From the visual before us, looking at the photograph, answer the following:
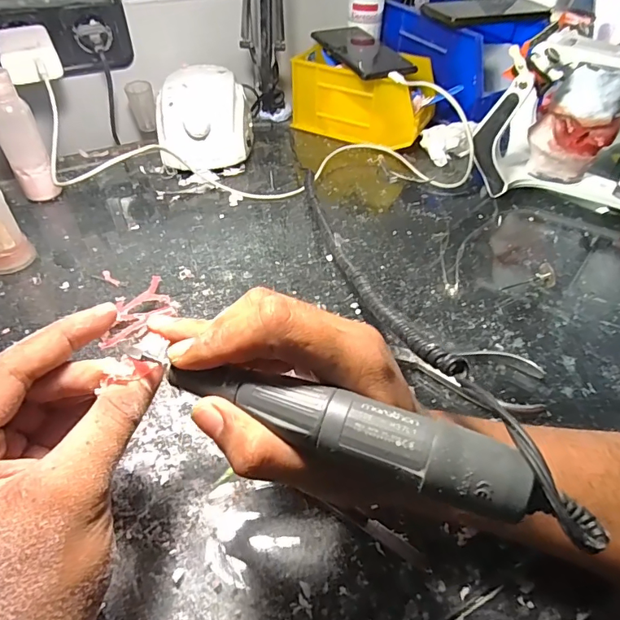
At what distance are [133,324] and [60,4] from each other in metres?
0.381

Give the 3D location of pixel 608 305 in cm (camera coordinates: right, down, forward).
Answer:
(26.4, -0.4, 40.5)

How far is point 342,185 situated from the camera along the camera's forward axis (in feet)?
1.741

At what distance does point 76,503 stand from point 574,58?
0.532 metres

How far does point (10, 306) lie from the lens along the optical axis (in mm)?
383

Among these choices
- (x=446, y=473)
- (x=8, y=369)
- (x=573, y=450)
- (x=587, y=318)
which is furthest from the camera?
(x=587, y=318)

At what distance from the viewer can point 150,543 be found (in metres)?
0.256

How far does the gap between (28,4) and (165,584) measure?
562 mm

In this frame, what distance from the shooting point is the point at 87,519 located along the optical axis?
0.558ft

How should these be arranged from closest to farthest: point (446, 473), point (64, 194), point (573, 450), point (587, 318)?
1. point (446, 473)
2. point (573, 450)
3. point (587, 318)
4. point (64, 194)

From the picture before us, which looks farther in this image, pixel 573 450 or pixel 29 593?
pixel 573 450

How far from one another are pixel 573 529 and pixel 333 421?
0.082 metres

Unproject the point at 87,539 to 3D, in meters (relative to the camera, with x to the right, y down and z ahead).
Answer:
(-0.083, 0.085, 0.170)

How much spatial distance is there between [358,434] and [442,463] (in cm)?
3.0

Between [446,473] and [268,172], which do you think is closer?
[446,473]

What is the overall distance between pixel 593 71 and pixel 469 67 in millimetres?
182

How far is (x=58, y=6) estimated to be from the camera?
19.28 inches

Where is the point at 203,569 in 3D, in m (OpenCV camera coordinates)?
(-0.058, 0.142, 0.249)

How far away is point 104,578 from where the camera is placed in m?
0.174

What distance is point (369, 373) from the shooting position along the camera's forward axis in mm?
184

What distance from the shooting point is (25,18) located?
1.587ft

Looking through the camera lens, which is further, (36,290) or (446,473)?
(36,290)

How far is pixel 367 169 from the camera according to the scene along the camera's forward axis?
21.99 inches
